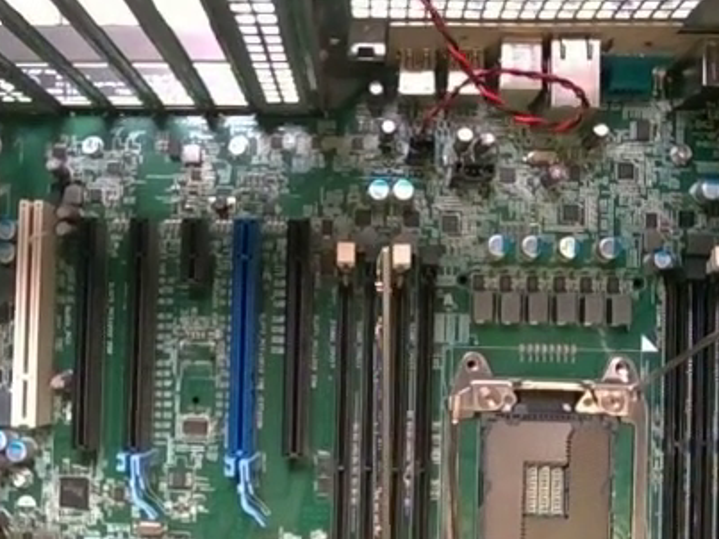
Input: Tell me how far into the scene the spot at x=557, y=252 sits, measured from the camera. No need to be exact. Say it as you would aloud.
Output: twenty-seven centimetres
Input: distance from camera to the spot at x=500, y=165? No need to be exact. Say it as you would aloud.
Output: twenty-eight centimetres
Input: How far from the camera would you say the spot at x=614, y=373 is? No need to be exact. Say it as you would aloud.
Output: twenty-seven centimetres
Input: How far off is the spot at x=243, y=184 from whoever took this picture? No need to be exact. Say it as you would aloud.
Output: twenty-eight centimetres
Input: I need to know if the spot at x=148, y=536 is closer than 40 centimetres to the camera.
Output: yes
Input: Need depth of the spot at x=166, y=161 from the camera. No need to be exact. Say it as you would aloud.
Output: twenty-eight centimetres
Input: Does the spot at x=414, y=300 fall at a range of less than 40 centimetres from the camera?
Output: yes
